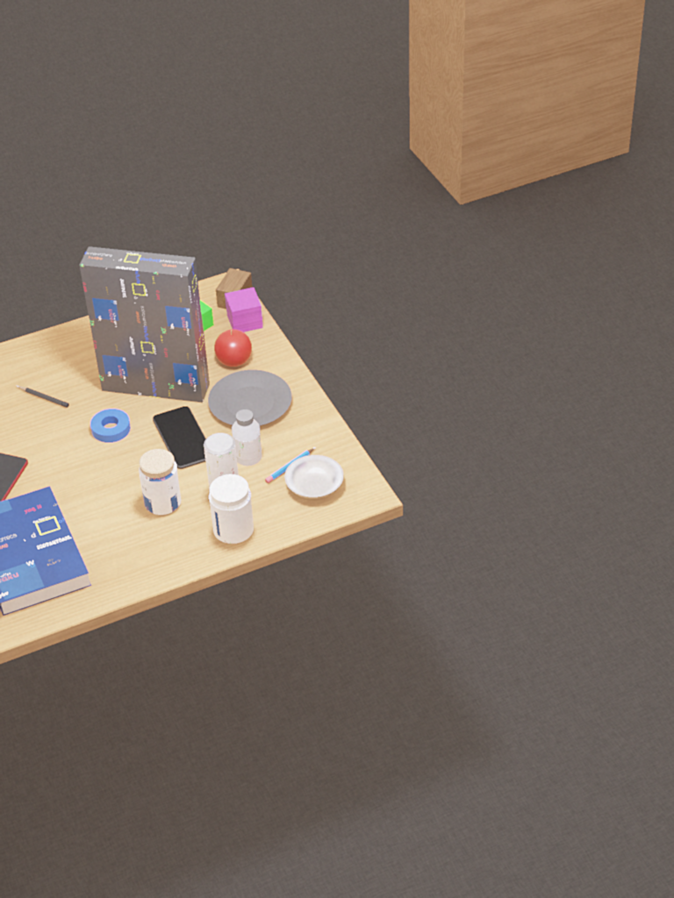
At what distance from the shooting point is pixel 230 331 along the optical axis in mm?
3149

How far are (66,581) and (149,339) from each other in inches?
19.78

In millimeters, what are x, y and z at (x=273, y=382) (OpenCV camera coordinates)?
(-119, -124, 3120)

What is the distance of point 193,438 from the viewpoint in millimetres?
3026

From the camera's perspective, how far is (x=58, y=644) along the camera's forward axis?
11.929 feet

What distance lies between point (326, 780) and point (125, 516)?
31.45 inches

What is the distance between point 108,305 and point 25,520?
418 mm

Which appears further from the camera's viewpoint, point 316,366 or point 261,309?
point 316,366

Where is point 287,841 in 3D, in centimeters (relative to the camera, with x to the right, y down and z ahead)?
(-9.7, 77.1, 326.4)

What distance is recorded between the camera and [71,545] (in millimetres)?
2813

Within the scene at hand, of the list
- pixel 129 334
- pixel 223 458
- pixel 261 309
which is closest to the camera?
pixel 223 458

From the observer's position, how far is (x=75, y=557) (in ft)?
9.168

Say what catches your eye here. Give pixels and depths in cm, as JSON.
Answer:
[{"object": "bowl", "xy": [314, 476], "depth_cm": 295.2}, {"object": "pencil", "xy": [45, 396], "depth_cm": 311.7}]

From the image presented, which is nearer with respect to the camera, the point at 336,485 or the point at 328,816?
the point at 336,485

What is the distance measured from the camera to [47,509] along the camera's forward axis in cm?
287.6

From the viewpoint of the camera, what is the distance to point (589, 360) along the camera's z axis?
166.96 inches

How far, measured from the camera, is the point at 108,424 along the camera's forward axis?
10.077 feet

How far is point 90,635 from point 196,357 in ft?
2.944
